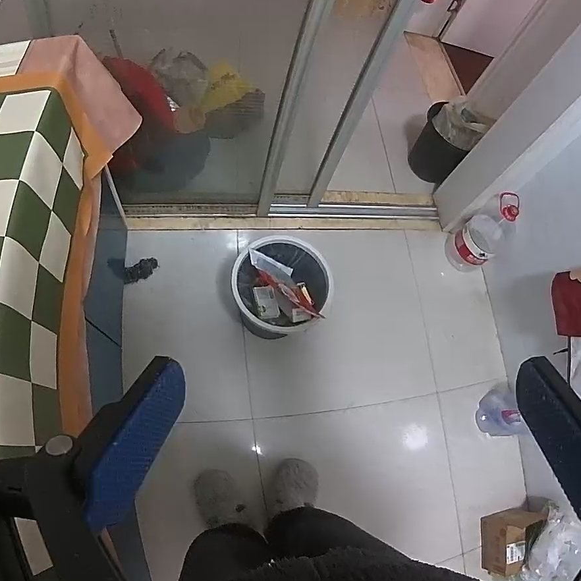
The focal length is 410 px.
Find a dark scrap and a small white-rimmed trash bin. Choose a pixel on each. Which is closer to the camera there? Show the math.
Dark scrap: at (141, 269), depth ≈ 106.9 cm
Small white-rimmed trash bin: at (273, 325), depth ≈ 93.3 cm
Depths: 93.3 < 106.9
Closer: small white-rimmed trash bin
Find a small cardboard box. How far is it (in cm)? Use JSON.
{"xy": [513, 542], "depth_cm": 86.1}
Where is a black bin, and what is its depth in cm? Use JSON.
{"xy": [437, 143], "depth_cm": 142.7}
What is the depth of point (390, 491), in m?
1.01
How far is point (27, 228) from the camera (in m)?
0.39
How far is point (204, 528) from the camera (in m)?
0.81
